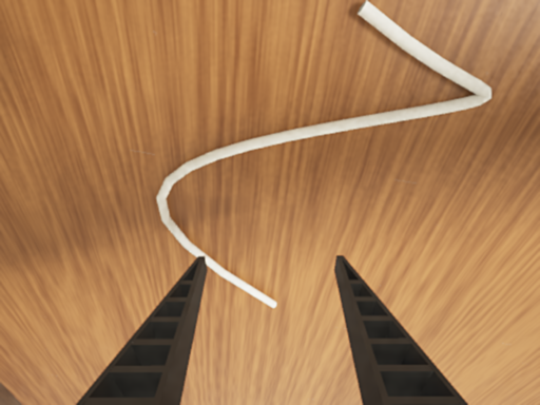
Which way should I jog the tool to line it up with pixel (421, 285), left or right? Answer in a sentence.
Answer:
To bring the tool in line with pixel (421, 285), nudge it right.
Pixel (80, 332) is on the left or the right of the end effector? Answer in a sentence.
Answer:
Compared with the jaws, pixel (80, 332) is off to the left.
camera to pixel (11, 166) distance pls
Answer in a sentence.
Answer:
In camera coordinates, pixel (11, 166) has a depth of 7.3 inches.
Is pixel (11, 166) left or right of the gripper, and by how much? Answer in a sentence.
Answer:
The TCP must translate sideways to align with pixel (11, 166), by 6.5 inches left.
